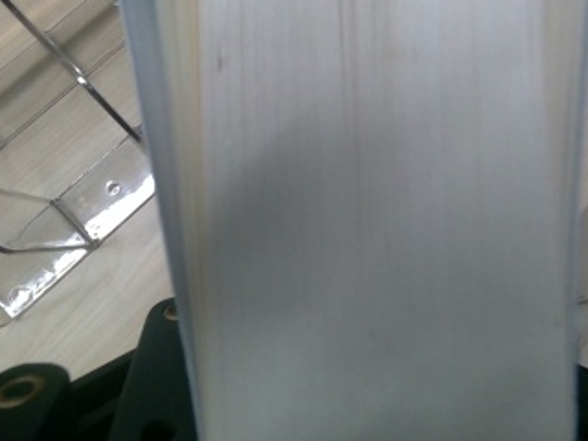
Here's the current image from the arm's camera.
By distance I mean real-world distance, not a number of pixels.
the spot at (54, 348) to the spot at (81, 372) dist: 0.03 m
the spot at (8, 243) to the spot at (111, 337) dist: 0.10 m
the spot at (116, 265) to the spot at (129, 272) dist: 0.01 m
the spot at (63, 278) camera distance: 0.28 m
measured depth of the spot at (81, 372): 0.28 m
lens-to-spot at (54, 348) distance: 0.28 m
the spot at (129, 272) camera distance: 0.29 m
